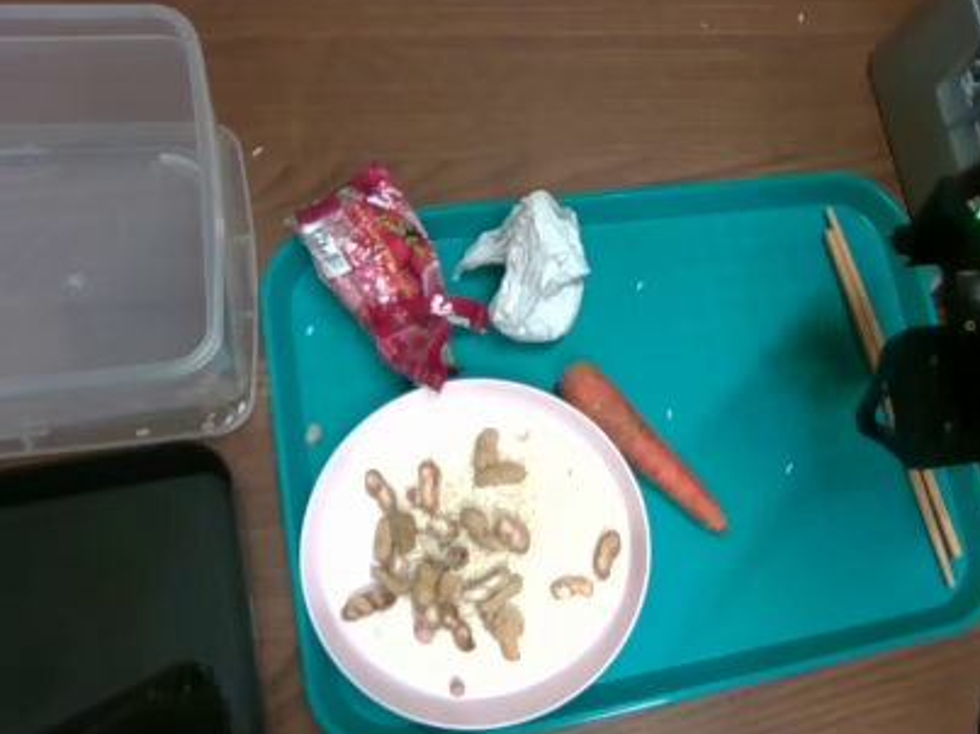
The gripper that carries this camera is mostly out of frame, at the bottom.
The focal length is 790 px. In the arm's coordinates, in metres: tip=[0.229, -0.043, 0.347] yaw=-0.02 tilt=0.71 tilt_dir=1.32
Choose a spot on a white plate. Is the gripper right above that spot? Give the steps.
White plate: pixel (519, 691)
Where the gripper would land: (481, 634)
Gap right in the picture ≈ 0.023 m
Gap up in the picture ≈ -0.031 m
Picture right, in the arm's axes = (cos(yaw), sin(yaw)) = (cos(-0.02), sin(-0.02)) = (1.000, -0.020)
Picture up, in the arm's axes = (-sin(yaw), cos(yaw)) = (0.020, 1.000)
Move = gap right × picture right + gap up × picture up = 0.023 × (1.000, -0.020) + (-0.031) × (0.020, 1.000) = (0.022, -0.031) m
Target = tip + move = (0.229, -0.043) + (0.022, -0.031) = (0.251, -0.074) m
Distance to move = √(0.022² + (-0.031)²) = 0.038 m
Lined up (within 0.02 m)? 0.038 ≥ 0.02, so no
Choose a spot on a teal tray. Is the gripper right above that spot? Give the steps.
Teal tray: pixel (713, 326)
Where the gripper would land: (481, 634)
Gap right in the picture ≈ 0.137 m
Gap up in the picture ≈ 0.188 m
Picture right, in the arm's axes = (cos(yaw), sin(yaw)) = (cos(-0.02), sin(-0.02)) = (1.000, -0.020)
Picture up, in the arm's axes = (-sin(yaw), cos(yaw)) = (0.020, 1.000)
Move = gap right × picture right + gap up × picture up = 0.137 × (1.000, -0.020) + 0.188 × (0.020, 1.000) = (0.141, 0.185) m
Target = tip + move = (0.229, -0.043) + (0.141, 0.185) = (0.370, 0.142) m
Distance to move = √(0.141² + 0.185²) = 0.233 m
Lined up (within 0.02 m)? 0.233 ≥ 0.02, so no
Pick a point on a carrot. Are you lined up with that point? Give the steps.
Carrot: pixel (589, 390)
Where the gripper would land: (481, 634)
Gap right in the picture ≈ 0.054 m
Gap up in the picture ≈ 0.135 m
Picture right, in the arm's axes = (cos(yaw), sin(yaw)) = (cos(-0.02), sin(-0.02)) = (1.000, -0.020)
Picture up, in the arm's axes = (-sin(yaw), cos(yaw)) = (0.020, 1.000)
Move = gap right × picture right + gap up × picture up = 0.054 × (1.000, -0.020) + 0.135 × (0.020, 1.000) = (0.057, 0.134) m
Target = tip + move = (0.229, -0.043) + (0.057, 0.134) = (0.286, 0.091) m
Distance to move = √(0.057² + 0.134²) = 0.146 m
Lined up (within 0.02 m)? 0.146 ≥ 0.02, so no
